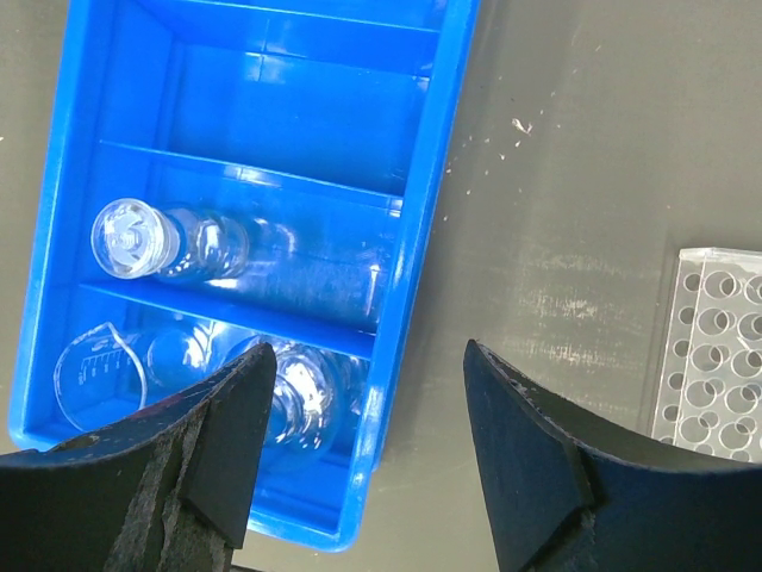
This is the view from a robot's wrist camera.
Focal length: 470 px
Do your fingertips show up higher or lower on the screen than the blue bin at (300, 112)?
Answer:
In the picture, the fingertips appear lower than the blue bin at (300, 112).
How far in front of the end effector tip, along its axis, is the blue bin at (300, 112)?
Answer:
About 7.8in, forward only.
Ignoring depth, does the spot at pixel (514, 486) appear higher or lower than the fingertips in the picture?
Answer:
In the picture, the spot at pixel (514, 486) appears lower than the fingertips.
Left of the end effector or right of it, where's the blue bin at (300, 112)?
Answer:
I'm going with left.
